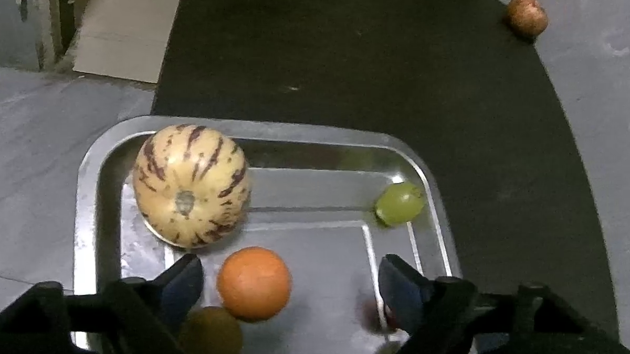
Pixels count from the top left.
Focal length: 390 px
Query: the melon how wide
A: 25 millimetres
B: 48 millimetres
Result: B: 48 millimetres
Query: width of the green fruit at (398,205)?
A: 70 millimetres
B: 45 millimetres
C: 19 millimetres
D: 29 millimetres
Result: D: 29 millimetres
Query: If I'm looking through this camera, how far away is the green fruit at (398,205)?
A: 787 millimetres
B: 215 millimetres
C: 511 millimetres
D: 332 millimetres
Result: B: 215 millimetres
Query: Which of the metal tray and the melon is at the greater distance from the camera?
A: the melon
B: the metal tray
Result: B: the metal tray
